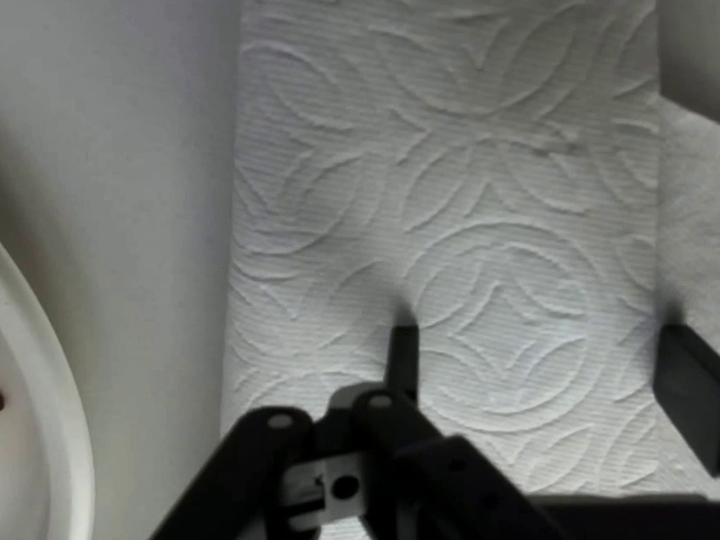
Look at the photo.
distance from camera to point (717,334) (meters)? Close to 0.152 m.
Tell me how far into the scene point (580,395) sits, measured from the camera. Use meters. Looks like 0.164 m.
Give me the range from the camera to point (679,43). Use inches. I'd estimate 5.5 in.
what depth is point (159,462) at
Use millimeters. Somewhere near 216 mm.
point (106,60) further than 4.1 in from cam Yes.
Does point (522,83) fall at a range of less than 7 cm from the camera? No.
